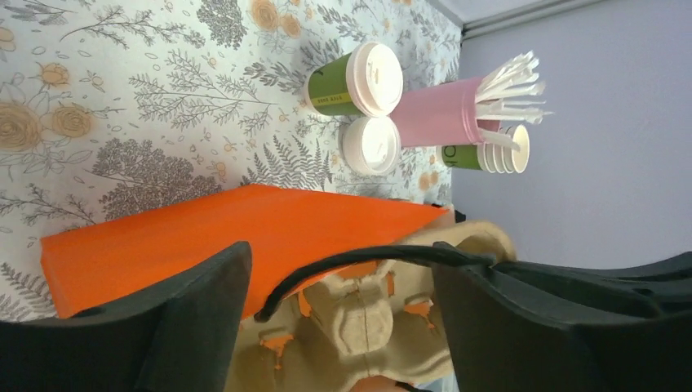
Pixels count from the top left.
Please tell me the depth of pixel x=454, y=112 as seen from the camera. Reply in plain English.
I'd say 54.3 centimetres.
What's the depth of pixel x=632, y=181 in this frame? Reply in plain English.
It's roughly 63.4 centimetres from the lens.
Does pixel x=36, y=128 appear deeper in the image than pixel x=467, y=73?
no
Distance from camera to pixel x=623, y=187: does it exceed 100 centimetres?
no
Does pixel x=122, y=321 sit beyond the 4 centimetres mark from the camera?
yes
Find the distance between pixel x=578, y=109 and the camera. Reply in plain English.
That's 69.6 centimetres.
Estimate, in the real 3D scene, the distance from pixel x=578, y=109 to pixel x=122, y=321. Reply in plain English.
It comes to 83.3 centimetres.
